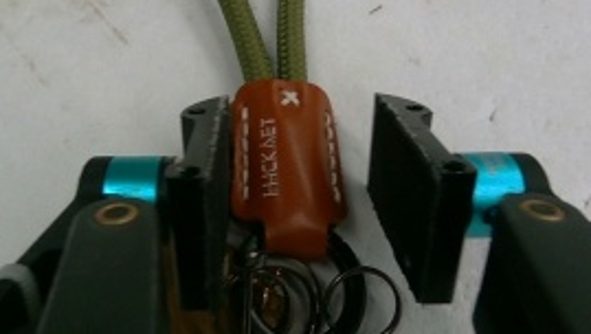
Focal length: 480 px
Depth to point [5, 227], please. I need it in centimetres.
About 10.0 cm.
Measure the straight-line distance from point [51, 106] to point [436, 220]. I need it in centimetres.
About 9.3 cm.
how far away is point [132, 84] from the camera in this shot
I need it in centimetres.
About 11.7 cm.
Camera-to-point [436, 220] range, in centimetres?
About 7.4 cm.
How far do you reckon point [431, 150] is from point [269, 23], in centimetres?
About 6.9 cm.
